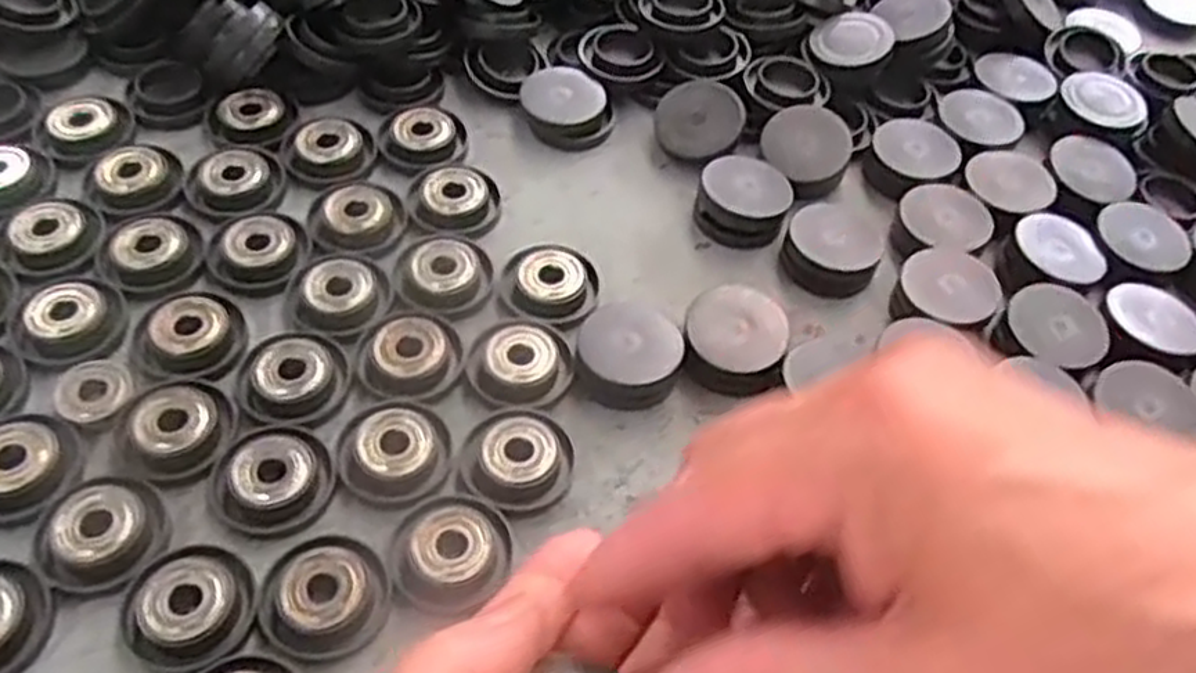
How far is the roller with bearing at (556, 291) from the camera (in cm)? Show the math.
Endpoints: (500, 286), (600, 286)
Physical size ≈ 3.3 cm
Size in the image = 600 − 500 = 100 px
Focal length ≈ 990 px
Distance from the camera = focal length × physical size / size in the image = 990 × 3.3 / 100 = 32.7 cm
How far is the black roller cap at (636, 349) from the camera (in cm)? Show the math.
Endpoints: (575, 355), (685, 355)
Physical size ≈ 3.4 cm
Size in the image = 685 − 575 = 110 px
Distance from the camera = focal length × physical size / size in the image = 990 × 3.4 / 110 = 30.6 cm
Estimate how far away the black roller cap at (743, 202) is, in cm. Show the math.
Endpoints: (694, 201), (794, 200)
Physical size ≈ 3.6 cm
Size in the image = √((794 − 694)² + (201 − 200)²) = 100 px
Distance from the camera = focal length × physical size / size in the image = 990 × 3.6 / 100 = 35.6 cm
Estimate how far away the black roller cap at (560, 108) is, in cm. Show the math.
Endpoints: (520, 107), (612, 107)
Physical size ≈ 3.5 cm
Size in the image = 612 − 520 = 92 px
Distance from the camera = focal length × physical size / size in the image = 990 × 3.5 / 92 = 37.7 cm
